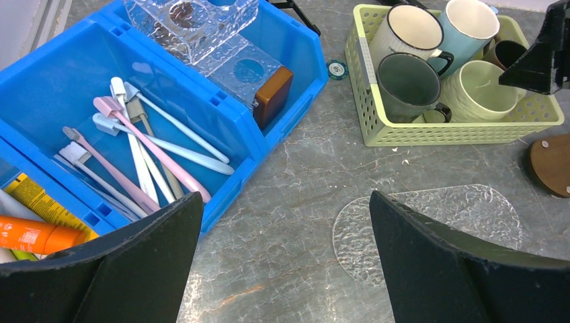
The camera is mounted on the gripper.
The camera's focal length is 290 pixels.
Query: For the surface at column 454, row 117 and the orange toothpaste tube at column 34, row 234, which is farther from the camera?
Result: surface at column 454, row 117
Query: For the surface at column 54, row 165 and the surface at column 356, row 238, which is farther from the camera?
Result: surface at column 356, row 238
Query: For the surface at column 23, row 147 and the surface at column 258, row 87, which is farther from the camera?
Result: surface at column 258, row 87
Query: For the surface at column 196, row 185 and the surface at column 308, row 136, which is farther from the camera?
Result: surface at column 308, row 136
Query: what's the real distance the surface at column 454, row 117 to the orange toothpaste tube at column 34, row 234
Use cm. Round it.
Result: 52
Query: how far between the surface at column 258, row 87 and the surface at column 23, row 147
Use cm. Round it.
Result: 24
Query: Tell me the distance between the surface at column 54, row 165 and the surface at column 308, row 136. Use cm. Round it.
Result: 30
